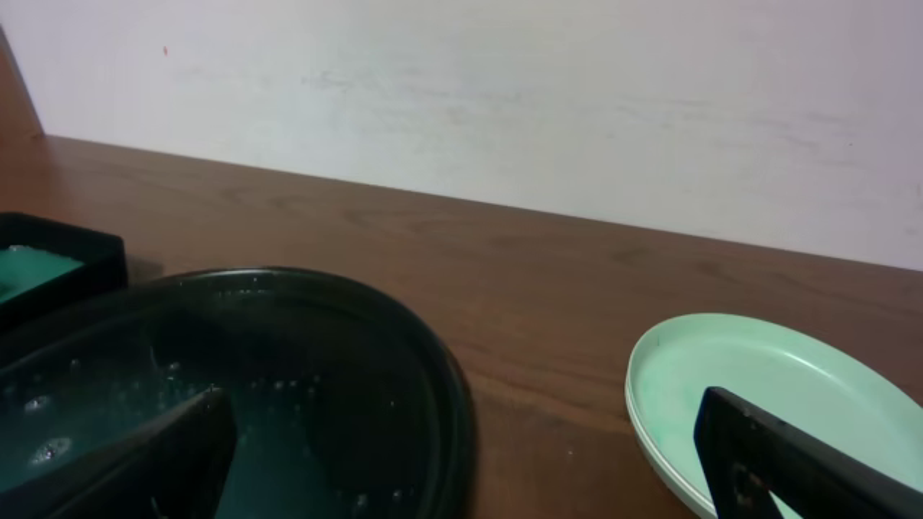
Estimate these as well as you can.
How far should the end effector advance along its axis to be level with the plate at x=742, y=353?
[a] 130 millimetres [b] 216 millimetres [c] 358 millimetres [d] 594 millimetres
[b] 216 millimetres
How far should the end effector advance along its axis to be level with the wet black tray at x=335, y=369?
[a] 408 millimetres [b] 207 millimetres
[b] 207 millimetres
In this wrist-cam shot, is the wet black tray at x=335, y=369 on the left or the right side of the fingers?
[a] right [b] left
[b] left
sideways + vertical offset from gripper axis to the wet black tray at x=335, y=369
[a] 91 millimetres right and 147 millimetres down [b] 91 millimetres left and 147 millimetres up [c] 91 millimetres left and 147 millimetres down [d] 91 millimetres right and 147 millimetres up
[c] 91 millimetres left and 147 millimetres down
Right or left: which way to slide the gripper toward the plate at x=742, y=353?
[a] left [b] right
[b] right
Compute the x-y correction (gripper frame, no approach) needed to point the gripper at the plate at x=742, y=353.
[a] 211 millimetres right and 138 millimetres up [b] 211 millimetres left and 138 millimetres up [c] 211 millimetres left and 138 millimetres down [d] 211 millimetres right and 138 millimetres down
[d] 211 millimetres right and 138 millimetres down
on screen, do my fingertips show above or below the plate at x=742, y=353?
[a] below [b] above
[a] below
